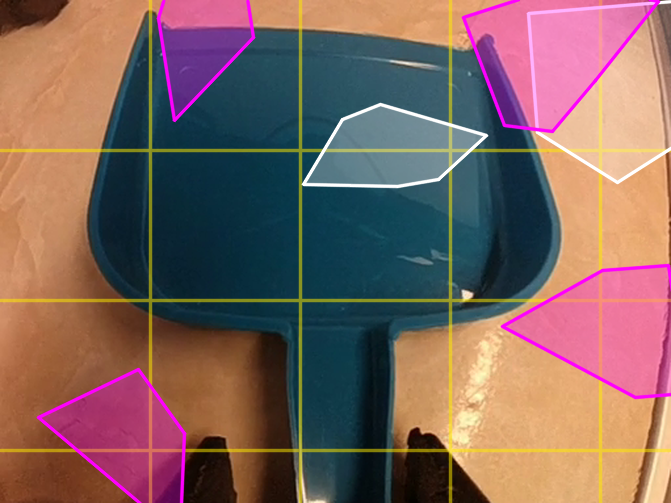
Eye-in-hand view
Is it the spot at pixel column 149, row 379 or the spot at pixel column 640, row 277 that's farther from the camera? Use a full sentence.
In terms of distance to the camera, between the spot at pixel column 149, row 379 and the spot at pixel column 640, row 277 the larger belongs to the spot at pixel column 640, row 277.
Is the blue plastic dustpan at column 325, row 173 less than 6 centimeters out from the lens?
No
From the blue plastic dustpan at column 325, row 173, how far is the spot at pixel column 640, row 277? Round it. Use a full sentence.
distance from the blue plastic dustpan at column 325, row 173 to the spot at pixel column 640, row 277 is roughly 11 centimeters
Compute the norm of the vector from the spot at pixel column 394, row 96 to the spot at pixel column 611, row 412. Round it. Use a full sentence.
distance from the spot at pixel column 394, row 96 to the spot at pixel column 611, row 412 is roughly 12 centimeters
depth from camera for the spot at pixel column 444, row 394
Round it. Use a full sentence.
The spot at pixel column 444, row 394 lies at roughly 11 centimeters from the camera.
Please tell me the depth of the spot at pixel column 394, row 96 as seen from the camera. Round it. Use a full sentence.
The camera sees the spot at pixel column 394, row 96 at a depth of 14 centimeters.
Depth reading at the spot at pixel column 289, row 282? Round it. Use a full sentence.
The distance from the camera to the spot at pixel column 289, row 282 comes out to 12 centimeters.
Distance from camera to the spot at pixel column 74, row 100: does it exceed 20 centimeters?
No
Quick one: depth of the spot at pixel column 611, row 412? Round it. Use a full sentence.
The distance from the camera to the spot at pixel column 611, row 412 is 11 centimeters.
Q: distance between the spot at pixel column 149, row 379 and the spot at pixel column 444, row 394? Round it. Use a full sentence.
Between the spot at pixel column 149, row 379 and the spot at pixel column 444, row 394, the distance is 7 centimeters.
